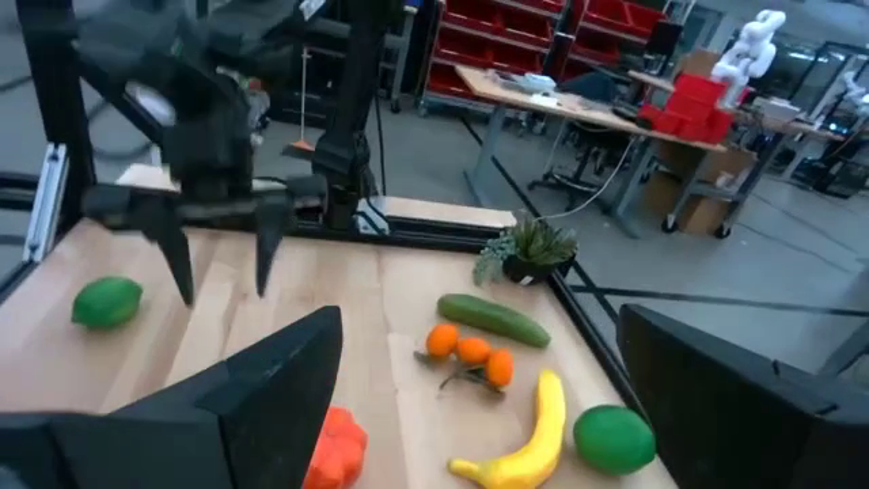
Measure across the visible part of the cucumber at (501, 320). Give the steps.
Actual size: about 16.1 cm
Edge pixels: (439, 301), (549, 336)
Size in the image = sqrt((549 - 439)^2 + (336 - 301)^2) = 115 px
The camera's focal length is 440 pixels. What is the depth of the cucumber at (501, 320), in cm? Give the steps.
Depth = focal length * actual size / size in the image = 440 * 16.1 / 115 = 61.6 cm
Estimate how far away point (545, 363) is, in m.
0.594
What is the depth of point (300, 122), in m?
3.258
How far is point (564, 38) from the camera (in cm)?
432.5
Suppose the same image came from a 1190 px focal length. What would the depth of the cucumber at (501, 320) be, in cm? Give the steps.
Depth = focal length * actual size / size in the image = 1190 * 16.1 / 115 = 166.6 cm
